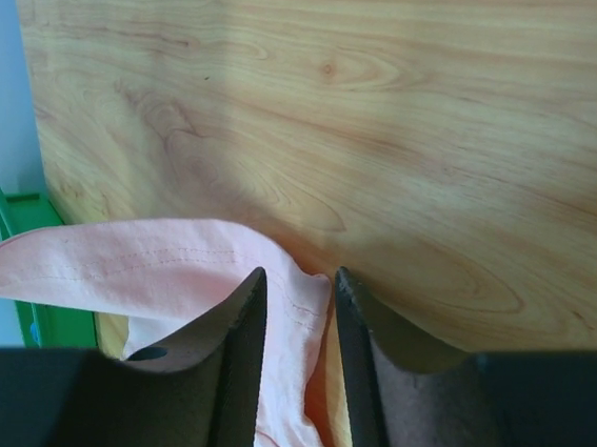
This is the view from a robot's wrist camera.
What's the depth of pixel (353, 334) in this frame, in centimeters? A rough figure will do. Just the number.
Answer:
9
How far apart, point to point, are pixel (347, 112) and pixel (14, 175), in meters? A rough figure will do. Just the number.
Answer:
0.64
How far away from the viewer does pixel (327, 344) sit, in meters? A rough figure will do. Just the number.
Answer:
0.16
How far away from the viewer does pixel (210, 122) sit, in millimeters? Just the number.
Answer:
201
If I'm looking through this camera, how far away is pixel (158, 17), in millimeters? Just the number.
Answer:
221
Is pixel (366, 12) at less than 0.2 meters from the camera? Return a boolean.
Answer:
True
